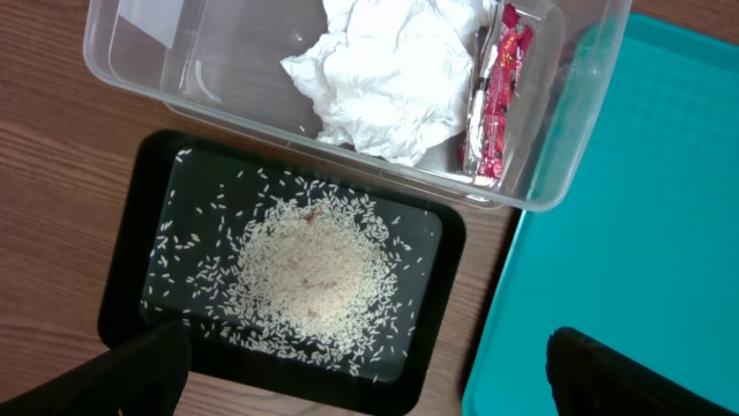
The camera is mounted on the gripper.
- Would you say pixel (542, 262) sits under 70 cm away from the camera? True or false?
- True
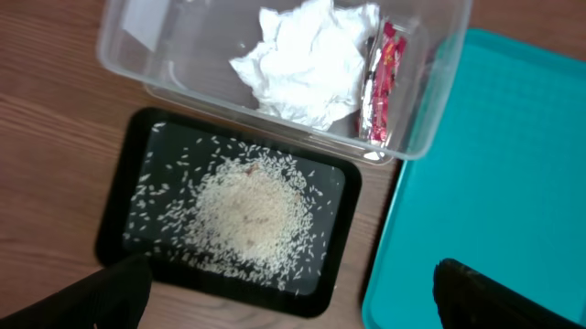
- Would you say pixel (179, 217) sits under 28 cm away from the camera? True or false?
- False
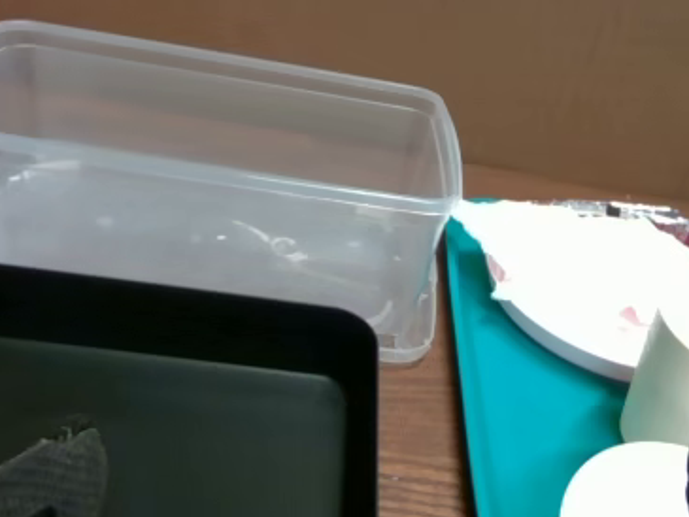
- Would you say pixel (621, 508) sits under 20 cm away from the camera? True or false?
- False
